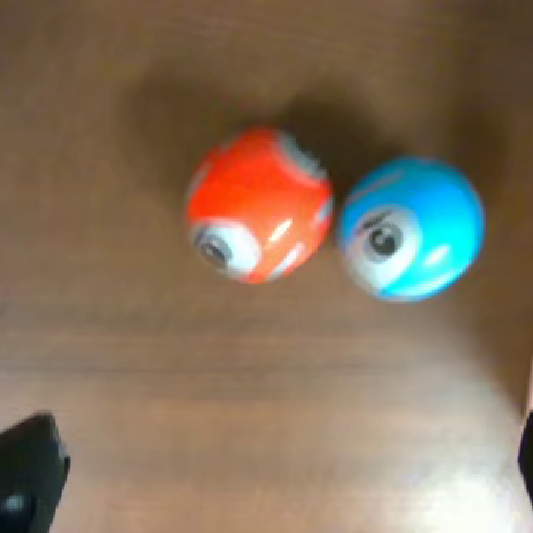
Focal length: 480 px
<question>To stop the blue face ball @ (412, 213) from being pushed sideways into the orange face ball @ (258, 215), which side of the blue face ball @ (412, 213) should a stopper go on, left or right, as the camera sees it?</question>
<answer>Left</answer>
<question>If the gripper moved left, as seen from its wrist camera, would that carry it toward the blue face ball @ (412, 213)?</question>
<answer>No</answer>
